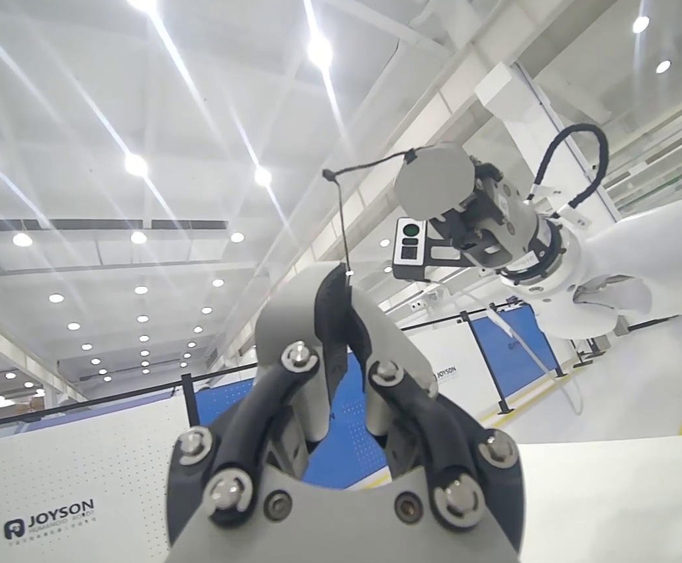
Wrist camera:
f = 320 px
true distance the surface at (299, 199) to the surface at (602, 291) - 5.87 meters.
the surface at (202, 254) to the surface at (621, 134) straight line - 7.74 meters.
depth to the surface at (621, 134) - 5.02 meters.
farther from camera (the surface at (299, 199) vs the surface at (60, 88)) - The surface at (299, 199).
